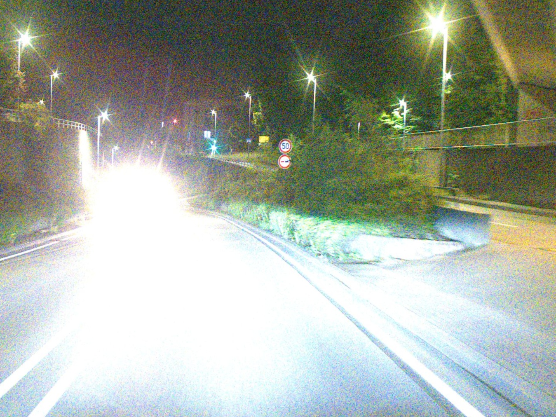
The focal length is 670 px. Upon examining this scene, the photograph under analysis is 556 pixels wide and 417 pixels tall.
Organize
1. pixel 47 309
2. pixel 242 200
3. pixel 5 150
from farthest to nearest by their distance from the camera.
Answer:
1. pixel 242 200
2. pixel 5 150
3. pixel 47 309

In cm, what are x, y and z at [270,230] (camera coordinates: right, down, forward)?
(-29, 81, 2523)

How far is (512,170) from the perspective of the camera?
2784cm

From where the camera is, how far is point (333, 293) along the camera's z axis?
34.0 ft

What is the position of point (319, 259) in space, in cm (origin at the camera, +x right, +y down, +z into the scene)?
(91, 107, 1469)

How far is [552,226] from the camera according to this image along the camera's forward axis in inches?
733

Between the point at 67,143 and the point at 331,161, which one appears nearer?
the point at 331,161

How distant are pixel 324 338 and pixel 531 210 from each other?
63.1ft

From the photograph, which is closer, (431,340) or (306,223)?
(431,340)

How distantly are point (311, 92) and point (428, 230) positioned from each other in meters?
61.0

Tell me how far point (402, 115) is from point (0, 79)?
3066 centimetres

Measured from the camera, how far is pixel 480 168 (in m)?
30.6

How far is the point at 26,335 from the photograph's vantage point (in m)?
7.13

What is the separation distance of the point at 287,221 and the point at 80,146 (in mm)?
19427

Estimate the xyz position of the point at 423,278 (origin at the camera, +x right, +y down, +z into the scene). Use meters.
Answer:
(2.32, 1.06, 10.80)

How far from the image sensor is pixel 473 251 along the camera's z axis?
12463mm

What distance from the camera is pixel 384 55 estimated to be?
2211 inches

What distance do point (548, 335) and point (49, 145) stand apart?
74.3 ft

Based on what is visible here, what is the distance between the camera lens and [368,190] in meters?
17.1

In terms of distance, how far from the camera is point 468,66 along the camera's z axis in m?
42.5

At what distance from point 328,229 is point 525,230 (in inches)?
201

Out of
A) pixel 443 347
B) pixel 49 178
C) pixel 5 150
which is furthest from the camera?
pixel 49 178

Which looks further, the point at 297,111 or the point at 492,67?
the point at 297,111
